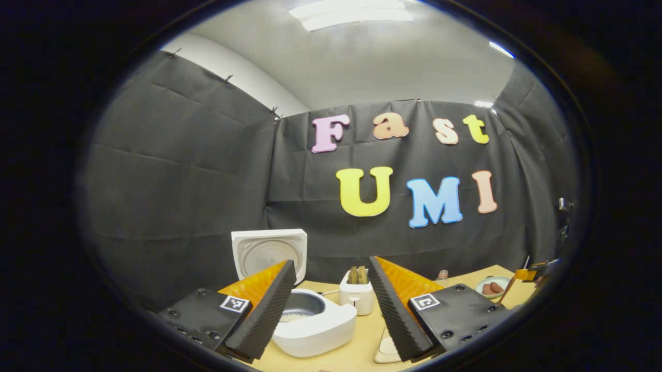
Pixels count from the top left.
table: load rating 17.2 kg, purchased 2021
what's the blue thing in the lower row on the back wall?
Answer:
it's a big letter m.
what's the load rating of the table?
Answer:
the table's load rating is 17.2 kg.
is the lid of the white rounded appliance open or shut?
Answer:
it's open, with the lid standing up.
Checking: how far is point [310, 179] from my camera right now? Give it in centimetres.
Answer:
111.5 centimetres
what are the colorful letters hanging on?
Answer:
they're hanging on the black curtain at the back.
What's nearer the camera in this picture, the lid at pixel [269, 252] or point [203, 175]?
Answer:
the lid at pixel [269, 252]
